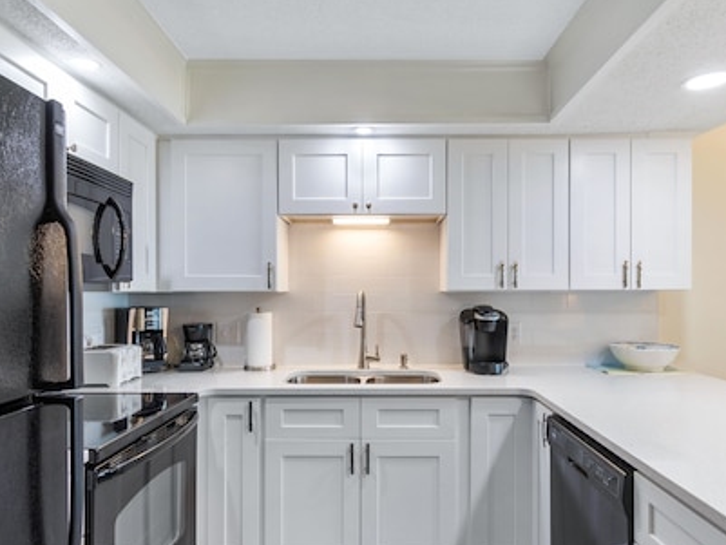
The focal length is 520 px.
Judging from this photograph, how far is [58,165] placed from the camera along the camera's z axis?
957 mm

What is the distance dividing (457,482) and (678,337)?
1636 millimetres

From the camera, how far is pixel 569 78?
223 cm

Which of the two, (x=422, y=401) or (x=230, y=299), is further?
(x=230, y=299)

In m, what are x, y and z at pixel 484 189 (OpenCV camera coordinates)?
(0.63, -0.43, 2.67)

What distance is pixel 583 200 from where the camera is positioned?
105 inches

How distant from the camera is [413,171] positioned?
8.74 ft

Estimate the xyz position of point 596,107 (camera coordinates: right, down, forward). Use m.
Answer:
(1.05, -0.74, 2.31)

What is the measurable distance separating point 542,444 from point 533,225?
1.11m

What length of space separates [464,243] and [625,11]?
1241 millimetres

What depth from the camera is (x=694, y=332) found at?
2918 mm

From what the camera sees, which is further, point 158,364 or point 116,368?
point 158,364

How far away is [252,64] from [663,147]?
2121 mm

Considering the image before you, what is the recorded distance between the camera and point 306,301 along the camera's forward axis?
2.96 metres

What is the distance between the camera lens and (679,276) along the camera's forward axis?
2.64 m

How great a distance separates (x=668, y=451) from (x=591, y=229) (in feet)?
5.09

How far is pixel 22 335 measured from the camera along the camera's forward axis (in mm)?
847

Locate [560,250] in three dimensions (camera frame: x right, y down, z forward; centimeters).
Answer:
(103, -11, 266)

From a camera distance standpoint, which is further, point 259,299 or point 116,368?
point 259,299

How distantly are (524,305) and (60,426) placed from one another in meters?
2.46

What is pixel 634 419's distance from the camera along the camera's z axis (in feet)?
5.45
